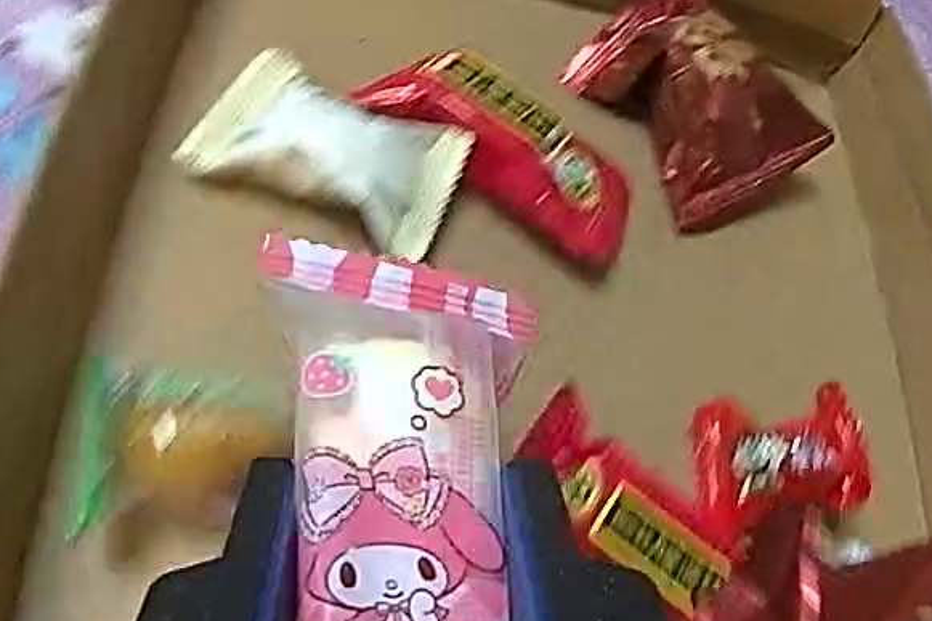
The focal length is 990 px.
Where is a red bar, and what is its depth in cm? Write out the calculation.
Pixel: (525, 154)
Opposite edges: (403, 68), (623, 239)
Span in pixels = √((623 − 403)² + (239 − 68)²) = 279 px
Physical span ≈ 6.4 cm
Distance from the camera = focal length × physical span ÷ span in pixels = 990 × 6.4 ÷ 279 = 22.7 cm
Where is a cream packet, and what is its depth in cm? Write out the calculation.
Pixel: (324, 154)
Opposite edges: (212, 104), (449, 201)
Span in pixels = √((449 − 212)² + (201 − 104)²) = 256 px
Physical span ≈ 5.6 cm
Distance from the camera = focal length × physical span ÷ span in pixels = 990 × 5.6 ÷ 256 = 21.7 cm
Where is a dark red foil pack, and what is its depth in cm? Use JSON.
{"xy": [717, 98], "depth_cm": 23.5}
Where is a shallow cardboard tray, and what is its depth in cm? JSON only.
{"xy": [124, 50], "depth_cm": 19.8}
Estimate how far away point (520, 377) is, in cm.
20.3
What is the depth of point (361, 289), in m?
0.130
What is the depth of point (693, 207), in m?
0.237
